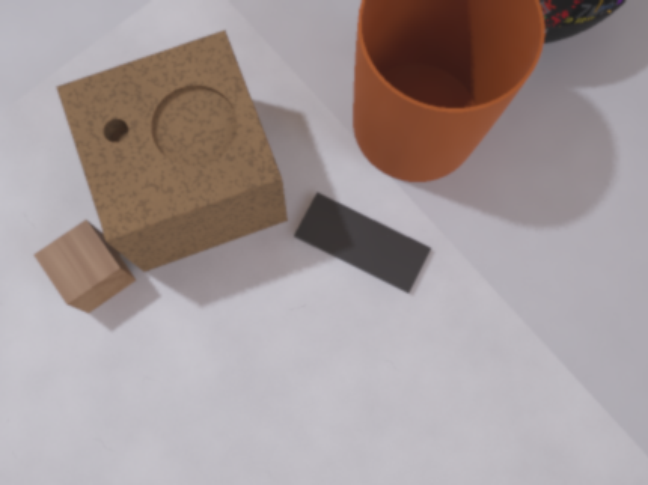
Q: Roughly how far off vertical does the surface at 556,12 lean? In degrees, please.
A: 90 deg
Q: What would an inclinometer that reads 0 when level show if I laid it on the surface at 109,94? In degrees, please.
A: 0 deg
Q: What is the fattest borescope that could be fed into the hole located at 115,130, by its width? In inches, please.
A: 0.4 in
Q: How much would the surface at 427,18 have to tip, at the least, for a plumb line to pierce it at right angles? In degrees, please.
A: 88 deg
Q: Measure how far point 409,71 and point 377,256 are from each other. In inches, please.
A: 3.9 in
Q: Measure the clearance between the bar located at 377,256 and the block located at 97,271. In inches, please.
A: 3.1 in
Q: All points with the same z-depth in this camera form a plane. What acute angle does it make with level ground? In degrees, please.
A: 15 deg
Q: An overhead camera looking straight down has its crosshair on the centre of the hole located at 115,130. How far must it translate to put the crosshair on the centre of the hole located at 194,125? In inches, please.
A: 1.3 in
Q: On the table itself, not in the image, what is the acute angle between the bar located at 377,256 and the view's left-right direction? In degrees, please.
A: 27 deg
